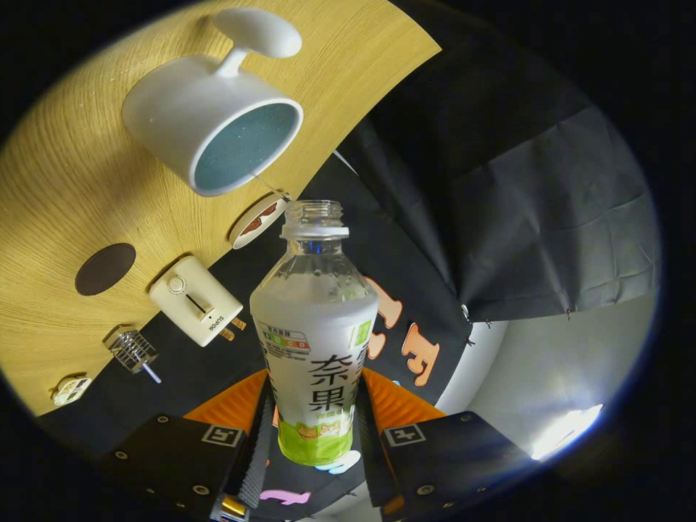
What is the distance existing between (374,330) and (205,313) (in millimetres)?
637

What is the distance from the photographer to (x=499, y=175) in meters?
0.665

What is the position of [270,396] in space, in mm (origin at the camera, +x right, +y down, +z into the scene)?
(-39, 83, 102)

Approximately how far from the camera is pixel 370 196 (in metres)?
1.047

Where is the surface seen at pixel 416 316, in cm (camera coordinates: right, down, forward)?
(31.4, 28.1, 101.7)

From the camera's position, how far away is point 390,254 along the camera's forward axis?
1.010 m

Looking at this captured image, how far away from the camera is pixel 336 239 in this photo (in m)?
0.094

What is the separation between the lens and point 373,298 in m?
0.092

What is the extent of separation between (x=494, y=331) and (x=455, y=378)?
0.851 meters

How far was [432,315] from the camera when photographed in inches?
43.12

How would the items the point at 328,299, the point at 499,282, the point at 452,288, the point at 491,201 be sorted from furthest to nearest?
1. the point at 452,288
2. the point at 499,282
3. the point at 491,201
4. the point at 328,299

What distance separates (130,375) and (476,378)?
96.13 inches

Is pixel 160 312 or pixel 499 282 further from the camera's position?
pixel 499 282

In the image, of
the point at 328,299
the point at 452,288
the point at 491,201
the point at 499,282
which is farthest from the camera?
the point at 452,288

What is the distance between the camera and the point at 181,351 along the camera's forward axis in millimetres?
450

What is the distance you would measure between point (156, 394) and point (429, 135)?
124.4 centimetres

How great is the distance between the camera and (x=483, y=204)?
2.657 ft

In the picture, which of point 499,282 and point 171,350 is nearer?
point 171,350

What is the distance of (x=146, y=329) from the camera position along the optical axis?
0.413 m

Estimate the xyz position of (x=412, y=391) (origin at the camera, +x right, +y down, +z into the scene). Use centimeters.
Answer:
(31.6, 66.6, 89.5)

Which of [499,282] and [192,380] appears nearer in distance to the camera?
[192,380]

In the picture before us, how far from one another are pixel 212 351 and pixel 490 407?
7.842ft

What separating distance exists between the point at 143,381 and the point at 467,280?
56.25 inches
